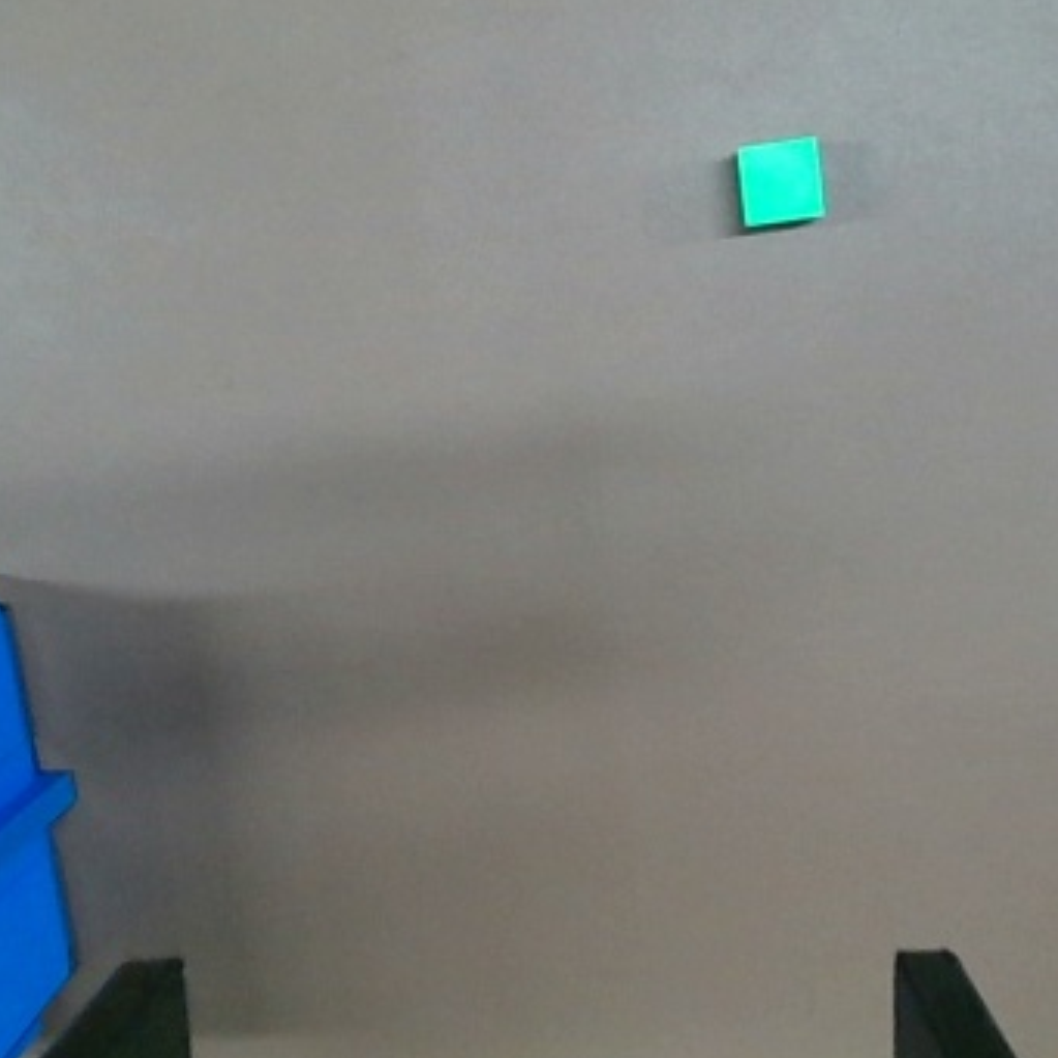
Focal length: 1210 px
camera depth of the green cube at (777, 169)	543 millimeters
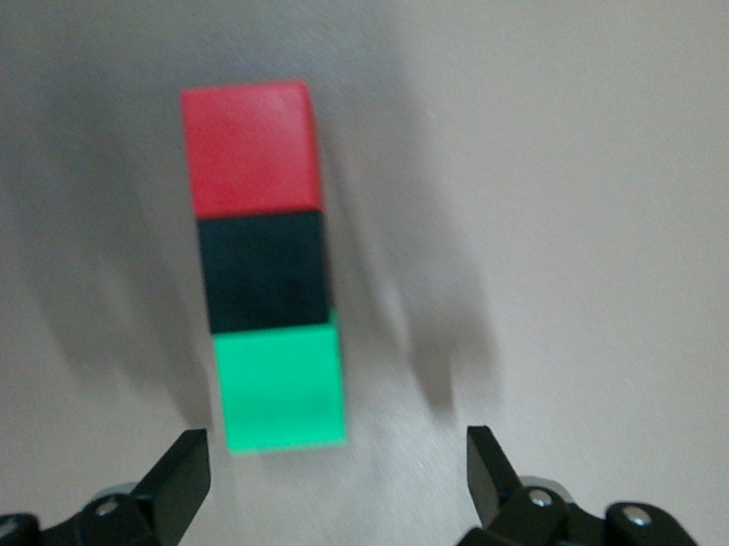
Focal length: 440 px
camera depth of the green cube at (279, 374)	125 millimeters
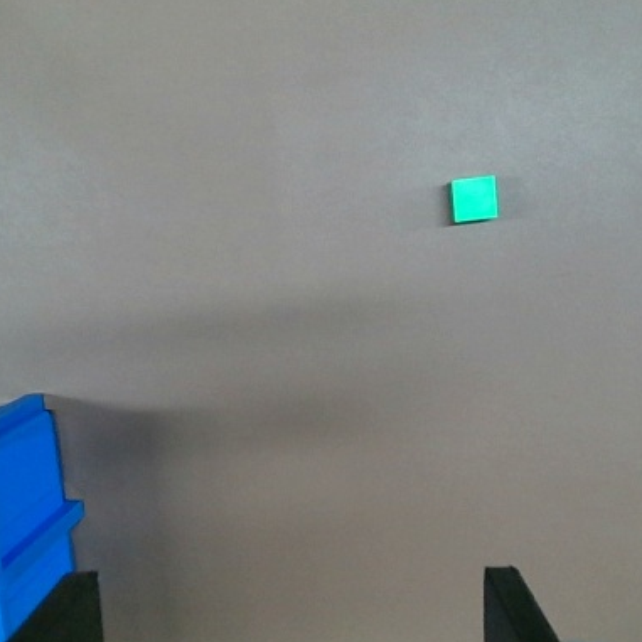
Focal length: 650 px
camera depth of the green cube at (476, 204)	552 millimeters
